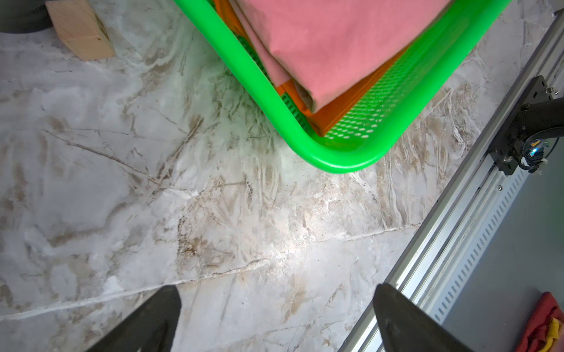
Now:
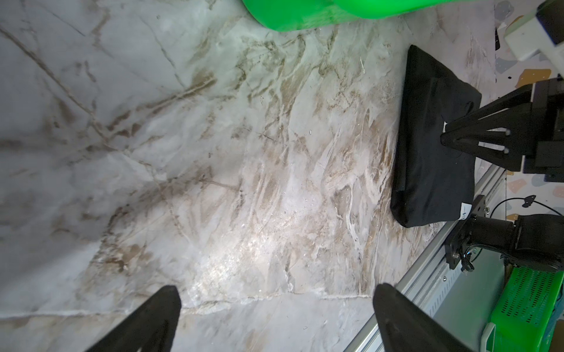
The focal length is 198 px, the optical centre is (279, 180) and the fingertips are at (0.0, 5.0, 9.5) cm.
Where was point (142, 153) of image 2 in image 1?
[179, 184]
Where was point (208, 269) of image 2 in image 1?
[244, 240]
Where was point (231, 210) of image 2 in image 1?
[245, 198]
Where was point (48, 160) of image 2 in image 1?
[139, 206]
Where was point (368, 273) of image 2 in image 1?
[389, 208]
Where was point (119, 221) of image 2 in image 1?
[182, 227]
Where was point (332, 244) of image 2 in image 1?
[340, 195]
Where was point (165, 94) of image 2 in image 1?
[178, 143]
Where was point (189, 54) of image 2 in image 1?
[181, 112]
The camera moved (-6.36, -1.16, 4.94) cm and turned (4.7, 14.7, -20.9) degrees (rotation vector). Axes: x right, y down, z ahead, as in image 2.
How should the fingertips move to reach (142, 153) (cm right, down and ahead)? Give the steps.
Match in image 1: (179, 184)
Lens distortion: small
Without the rotation = (179, 184) rotated by (-4.7, -14.7, 20.9) degrees = (109, 149)
Parallax in x = 109 - 142 = -33 px
Pixels from centre = 109 - 279 = -170 px
Depth = (focal length * move right - pixels from centre * move ahead) / parallax = (198 * (-6.36) - (-170) * 4.94) / (-33) = (-1259.28 - (-839.8)) / (-33) = -419.48 / (-33) = 12.7 cm
Right of the camera = (x - centre x) * depth / focal length = (142 - 279) * 12.7 / 198 = -8.8 cm
Down from the camera = (y - centre y) * depth / focal length = (153 - 180) * 12.7 / 198 = -1.7 cm
From the fingertips = (right, down, depth) - fingertips = (-8.8, -1.7, 12.7) - (0.0, 5.0, 9.5) = (-8.8, -6.7, 3.2) cm
Between the fingers? no
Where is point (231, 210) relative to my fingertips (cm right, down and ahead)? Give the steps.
Match in image 1: (245, 198)
Lens distortion: small
Without the rotation = (245, 198) rotated by (-4.7, -14.7, 20.9) degrees = (182, 192)
Parallax in x = 182 - 231 = -49 px
Pixels from centre = 182 - 279 = -97 px
Depth = (focal length * move right - pixels from centre * move ahead) / parallax = (198 * (-6.36) - (-97) * 4.94) / (-49) = (-1259.28 - (-479.18)) / (-49) = -780.1 / (-49) = 15.9 cm
Right of the camera: about -3.9 cm
Down from the camera: about 2.2 cm
From the fingertips = (right, down, depth) - fingertips = (-3.9, 2.2, 15.9) - (0.0, 5.0, 9.5) = (-3.9, -2.8, 6.4) cm
Between the fingers? no
